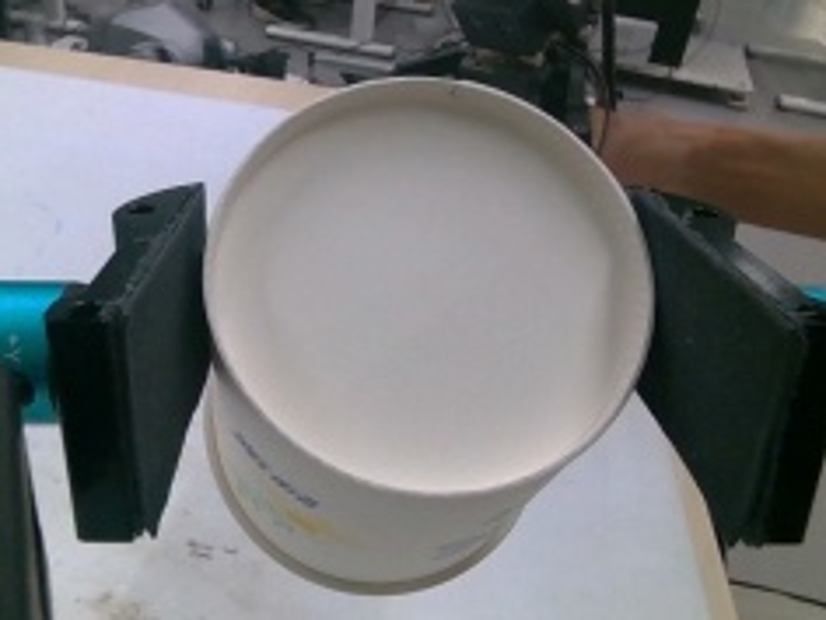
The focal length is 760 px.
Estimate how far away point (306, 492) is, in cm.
8.7
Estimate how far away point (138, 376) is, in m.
0.076
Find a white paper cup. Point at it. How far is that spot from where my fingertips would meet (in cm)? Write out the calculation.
Where the fingertips would meet: pixel (411, 285), depth ≈ 11.4 cm
White paper cup: pixel (425, 274), depth ≈ 9.3 cm
Forward = object depth − fingertip depth = 9.3 − 11.4 = -2.1 cm
Right of the fingertips ≈ 0.0 cm
Down from the fingertips ≈ -0.3 cm
Straight-line distance = √(forward² + right² + down²) = √((-2.1)² + 0.0² + (-0.3)²) = 2.1 cm
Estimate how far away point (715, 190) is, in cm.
38.0
